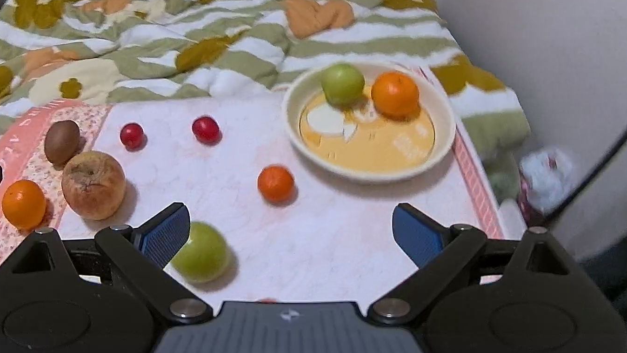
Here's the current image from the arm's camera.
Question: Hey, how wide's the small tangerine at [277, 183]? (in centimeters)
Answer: 3.5 centimeters.

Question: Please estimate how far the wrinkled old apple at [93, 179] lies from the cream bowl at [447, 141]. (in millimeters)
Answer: 362 millimeters.

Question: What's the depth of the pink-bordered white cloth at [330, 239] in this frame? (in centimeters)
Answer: 30.8 centimeters.

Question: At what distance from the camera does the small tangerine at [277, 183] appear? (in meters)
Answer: 0.328 meters.

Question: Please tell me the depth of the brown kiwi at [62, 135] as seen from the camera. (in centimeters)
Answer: 37.7 centimeters.

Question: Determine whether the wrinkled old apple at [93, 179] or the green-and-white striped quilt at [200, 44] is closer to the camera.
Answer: The wrinkled old apple.

